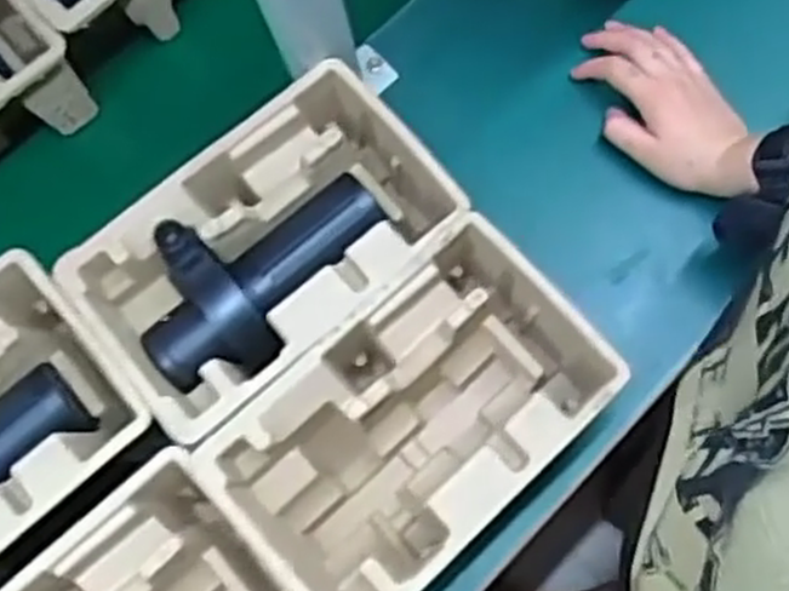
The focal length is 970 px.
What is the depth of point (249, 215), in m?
0.593
